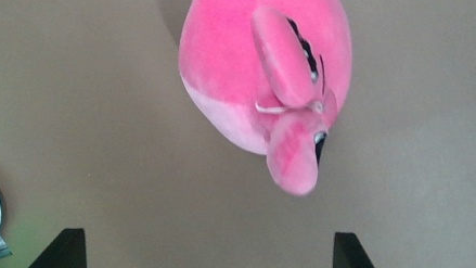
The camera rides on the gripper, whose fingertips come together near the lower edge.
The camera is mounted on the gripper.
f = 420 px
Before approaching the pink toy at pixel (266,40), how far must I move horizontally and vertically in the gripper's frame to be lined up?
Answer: Right 0.028 metres, up 0.089 metres.
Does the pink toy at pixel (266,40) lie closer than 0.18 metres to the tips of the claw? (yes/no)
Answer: Yes.
